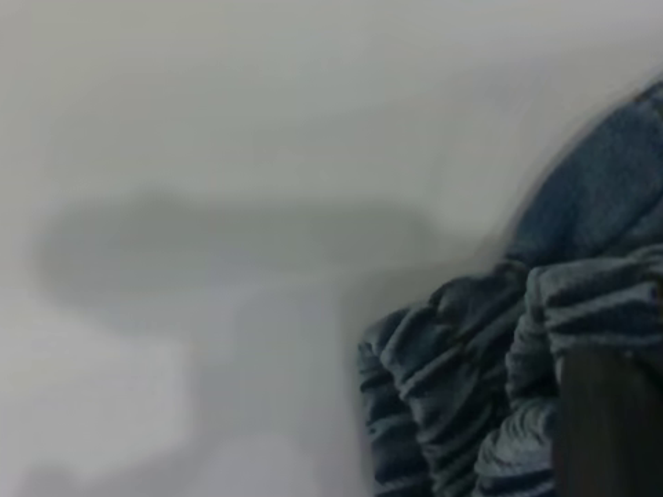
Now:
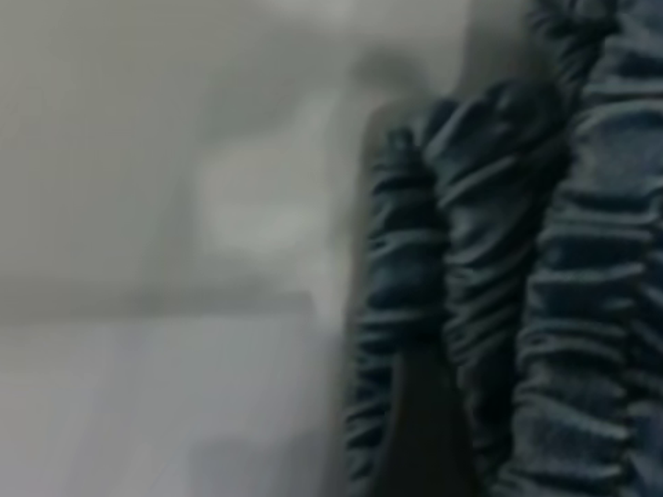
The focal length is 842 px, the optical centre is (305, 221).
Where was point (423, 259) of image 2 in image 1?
[404, 438]
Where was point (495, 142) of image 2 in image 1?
[429, 341]
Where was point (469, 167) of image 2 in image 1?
[412, 368]
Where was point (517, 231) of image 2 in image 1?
[459, 408]
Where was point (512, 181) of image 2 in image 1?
[447, 369]
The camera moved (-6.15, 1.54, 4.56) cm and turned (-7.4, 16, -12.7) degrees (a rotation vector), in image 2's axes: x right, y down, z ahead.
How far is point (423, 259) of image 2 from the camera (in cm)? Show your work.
In image 1: (404, 438)
Lens distortion: small
Corrected for the turn = (404, 438) rotated by (7.4, -16, 12.7) degrees = (131, 318)
Disparity in x = 131 - 423 = -292 px
Pixels from centre = 131 - 305 = -174 px
Depth = (focal length × move right - pixels from centre × move ahead) / disparity = (842 × (-6.15) - (-174) × 4.56) / (-292) = (-5178.3 - (-793.44)) / (-292) = -4384.86 / (-292) = 15.0 cm
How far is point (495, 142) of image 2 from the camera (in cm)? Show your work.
In image 1: (429, 341)
Lens distortion: small
Corrected for the turn = (429, 341) rotated by (7.4, -16, 12.7) degrees = (177, 230)
Disparity in x = 177 - 495 = -318 px
Pixels from centre = 177 - 305 = -128 px
Depth = (focal length × move right - pixels from centre × move ahead) / disparity = (842 × (-6.15) - (-128) × 4.56) / (-318) = (-5178.3 - (-583.68)) / (-318) = -4594.62 / (-318) = 14.4 cm
